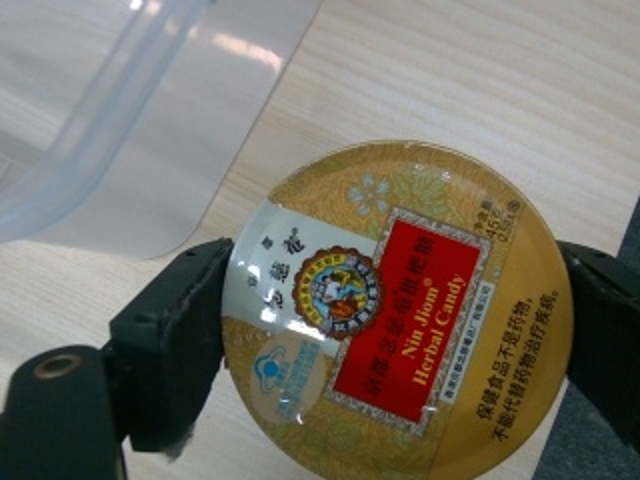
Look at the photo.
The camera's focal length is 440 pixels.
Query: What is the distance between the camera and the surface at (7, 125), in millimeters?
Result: Depth: 217 millimeters.
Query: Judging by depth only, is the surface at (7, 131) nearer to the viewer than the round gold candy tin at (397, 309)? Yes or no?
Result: no
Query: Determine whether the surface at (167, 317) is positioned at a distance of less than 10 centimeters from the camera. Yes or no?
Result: yes
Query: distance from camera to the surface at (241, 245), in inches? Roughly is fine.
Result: That's 3 inches.
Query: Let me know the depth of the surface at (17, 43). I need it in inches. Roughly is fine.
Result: 9 inches, roughly.
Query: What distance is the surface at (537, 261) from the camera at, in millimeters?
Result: Its depth is about 79 millimeters.
